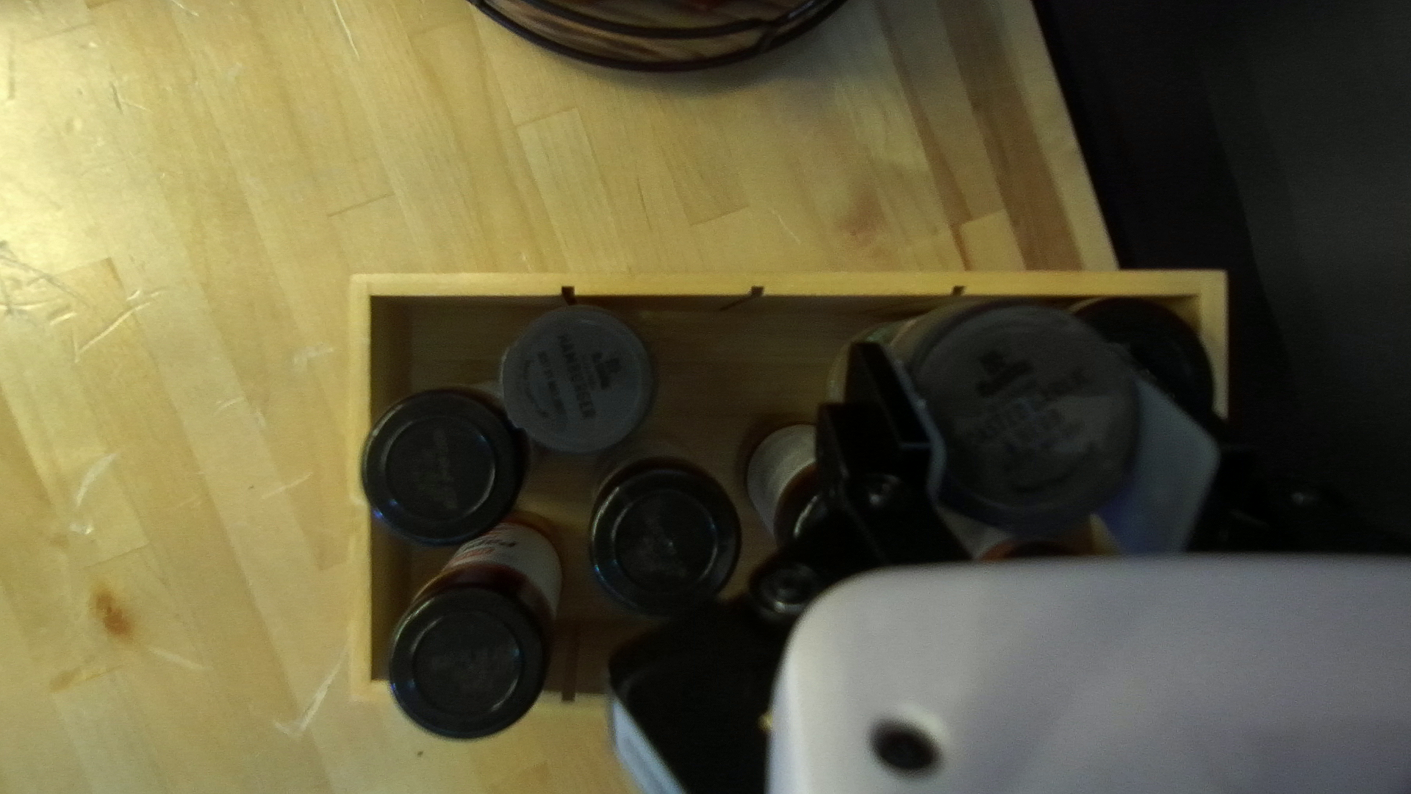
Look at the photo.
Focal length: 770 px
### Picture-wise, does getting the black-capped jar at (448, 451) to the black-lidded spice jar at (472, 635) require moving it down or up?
Down

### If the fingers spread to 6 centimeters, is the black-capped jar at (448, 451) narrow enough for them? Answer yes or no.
Yes

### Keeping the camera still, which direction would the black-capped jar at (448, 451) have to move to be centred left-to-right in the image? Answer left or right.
Right

